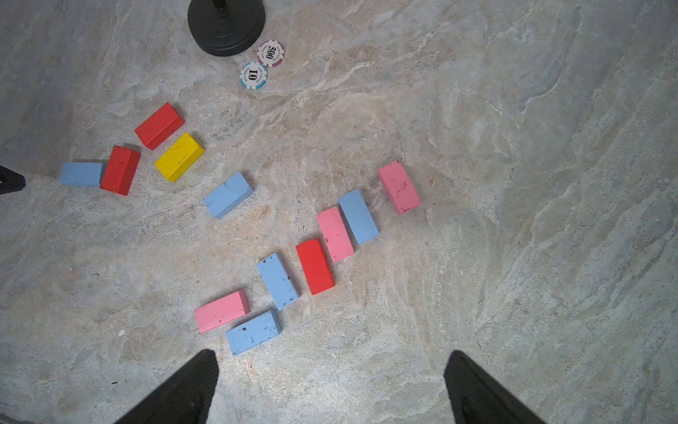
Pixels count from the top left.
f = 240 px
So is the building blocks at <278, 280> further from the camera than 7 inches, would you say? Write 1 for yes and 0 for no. 1
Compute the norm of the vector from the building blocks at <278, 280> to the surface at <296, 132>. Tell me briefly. The distance separating the building blocks at <278, 280> and the surface at <296, 132> is roughly 7.4 inches.
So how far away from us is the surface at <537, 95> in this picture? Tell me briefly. Along the camera's viewing axis, the surface at <537, 95> is 12.2 inches out.
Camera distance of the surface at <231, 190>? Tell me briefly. From where the picture was taken, the surface at <231, 190> is about 12.3 inches away.
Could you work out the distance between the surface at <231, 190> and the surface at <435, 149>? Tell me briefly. The 3D distance between the surface at <231, 190> and the surface at <435, 149> comes to 10.7 inches.
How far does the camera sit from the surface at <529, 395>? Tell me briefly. Measured from the camera, the surface at <529, 395> is 10.5 inches away.
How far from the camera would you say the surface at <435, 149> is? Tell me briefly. Measured from the camera, the surface at <435, 149> is 12.3 inches away.
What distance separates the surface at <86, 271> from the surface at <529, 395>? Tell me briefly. Taking depth into account, the surface at <86, 271> and the surface at <529, 395> are 22.7 inches apart.
